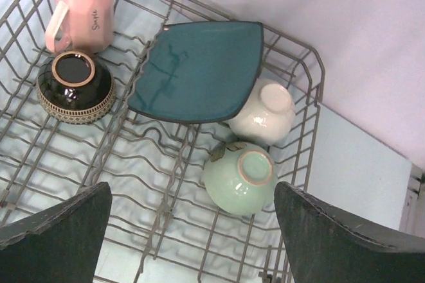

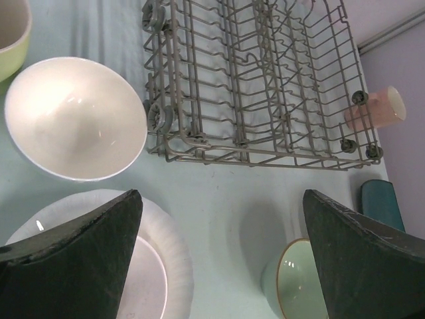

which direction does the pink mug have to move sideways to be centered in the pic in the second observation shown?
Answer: left
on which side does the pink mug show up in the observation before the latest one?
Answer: left
